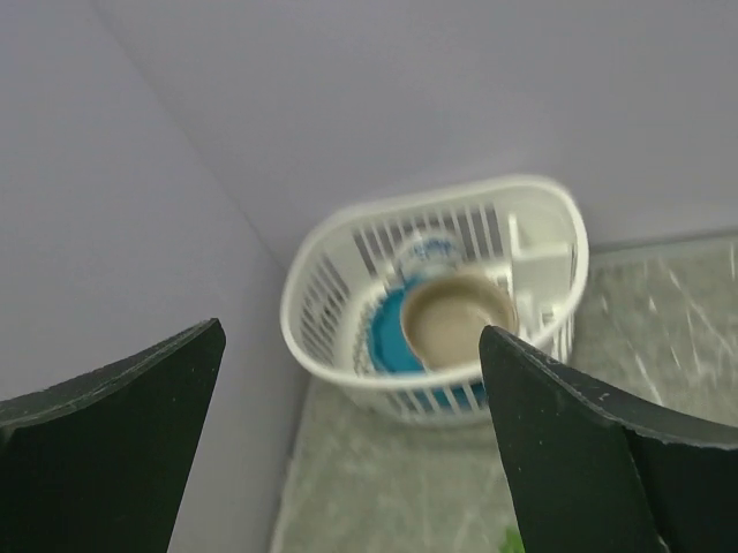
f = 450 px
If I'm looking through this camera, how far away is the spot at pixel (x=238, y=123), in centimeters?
63.4
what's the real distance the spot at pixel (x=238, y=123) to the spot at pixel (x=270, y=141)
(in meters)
0.049
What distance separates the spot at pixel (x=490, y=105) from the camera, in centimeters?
58.3
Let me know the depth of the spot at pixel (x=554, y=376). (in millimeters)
99
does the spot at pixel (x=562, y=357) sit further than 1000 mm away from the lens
No.
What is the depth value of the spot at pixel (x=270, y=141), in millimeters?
651
